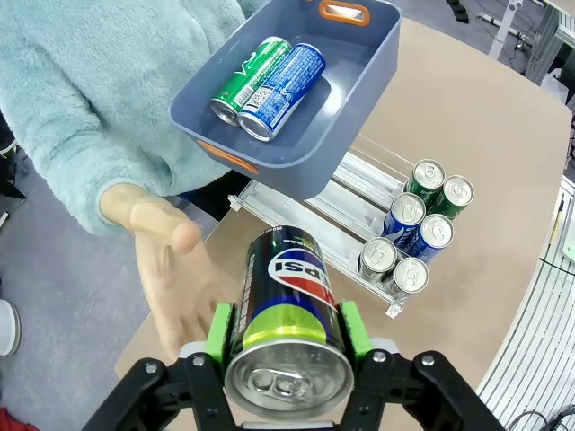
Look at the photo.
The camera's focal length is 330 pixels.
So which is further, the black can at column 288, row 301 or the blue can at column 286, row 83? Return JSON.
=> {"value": "blue can"}
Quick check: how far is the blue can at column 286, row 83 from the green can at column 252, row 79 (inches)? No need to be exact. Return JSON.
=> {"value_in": 2}
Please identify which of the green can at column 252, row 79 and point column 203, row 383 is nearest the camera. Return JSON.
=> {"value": "point column 203, row 383"}
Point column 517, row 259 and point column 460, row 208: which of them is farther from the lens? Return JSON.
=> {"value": "point column 517, row 259"}
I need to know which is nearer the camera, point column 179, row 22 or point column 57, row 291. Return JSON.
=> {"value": "point column 179, row 22"}
